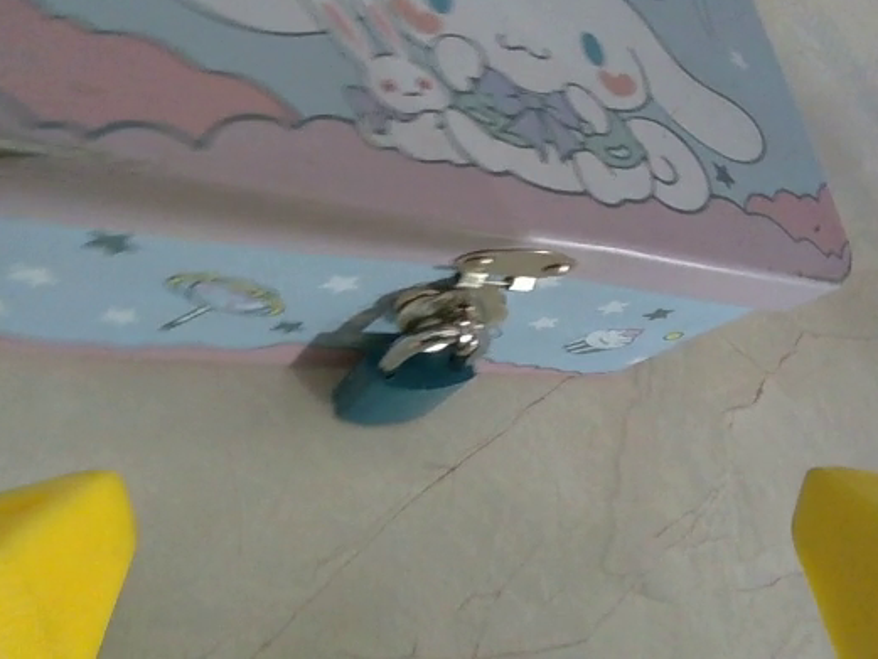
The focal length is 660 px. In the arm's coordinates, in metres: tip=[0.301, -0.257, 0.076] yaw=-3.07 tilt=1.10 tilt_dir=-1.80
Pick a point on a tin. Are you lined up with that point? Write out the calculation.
Tin: pixel (433, 53)
Spot straight below the gripper: (318, 560)
Gap right in the image ≈ -0.015 m (measured in the arm's xy plane; from this camera angle, the point appears right of the landing spot)
Gap up in the image ≈ 0.065 m
Image right, in the arm's axes = (cos(yaw), sin(yaw)) = (cos(-3.07), sin(-3.07)) = (-0.997, -0.072)
Image up, in the arm's axes = (-sin(yaw), cos(yaw)) = (0.072, -0.997)
Move = gap right * image right + gap up * image up = -0.015 * (-0.997, -0.072) + 0.065 * (0.072, -0.997) = (0.020, -0.064) m
Goal = tip + move = (0.301, -0.257) + (0.020, -0.064) = (0.321, -0.321) m
Distance to move = sqrt(0.020^2 + (-0.064)^2) = 0.067 m
Lined up (within 0.02 m)? 0.067 >= 0.02, so no
